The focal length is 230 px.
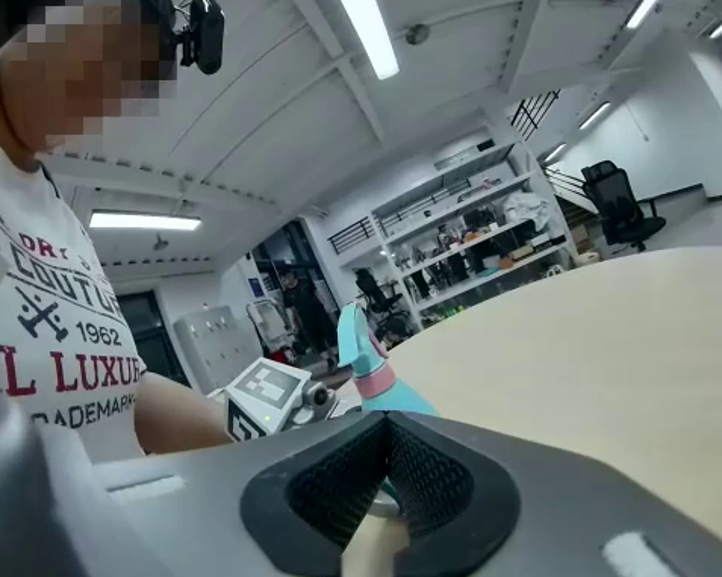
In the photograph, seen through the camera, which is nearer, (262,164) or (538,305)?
(538,305)

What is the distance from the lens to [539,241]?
1999 millimetres

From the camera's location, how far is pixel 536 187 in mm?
2110

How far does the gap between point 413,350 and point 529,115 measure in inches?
276.06

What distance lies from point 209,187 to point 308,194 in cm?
137.7

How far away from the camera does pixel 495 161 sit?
2.383 m

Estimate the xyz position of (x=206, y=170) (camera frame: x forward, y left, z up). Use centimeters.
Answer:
(209.2, 167.4, 125.7)

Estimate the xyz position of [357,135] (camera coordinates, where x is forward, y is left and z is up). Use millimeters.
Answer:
(2694, 78, 2009)

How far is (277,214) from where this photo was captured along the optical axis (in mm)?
3473

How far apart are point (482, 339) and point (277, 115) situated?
2.541m

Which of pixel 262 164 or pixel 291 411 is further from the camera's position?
pixel 262 164

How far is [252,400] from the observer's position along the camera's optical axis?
192 mm

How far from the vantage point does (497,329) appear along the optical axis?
50.6cm

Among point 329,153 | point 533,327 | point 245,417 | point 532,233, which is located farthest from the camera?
point 329,153

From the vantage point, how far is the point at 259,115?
1791 mm

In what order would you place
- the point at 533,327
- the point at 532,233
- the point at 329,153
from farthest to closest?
the point at 329,153 > the point at 532,233 > the point at 533,327

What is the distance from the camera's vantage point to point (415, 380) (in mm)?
477

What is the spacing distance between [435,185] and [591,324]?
270.3 cm

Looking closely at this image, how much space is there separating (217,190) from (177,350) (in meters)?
2.370

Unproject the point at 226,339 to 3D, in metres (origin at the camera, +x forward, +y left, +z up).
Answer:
(3.361, 2.154, -0.798)

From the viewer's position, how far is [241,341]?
11.847 ft

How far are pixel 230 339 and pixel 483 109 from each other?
5.080 meters

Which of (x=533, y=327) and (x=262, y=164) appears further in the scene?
(x=262, y=164)
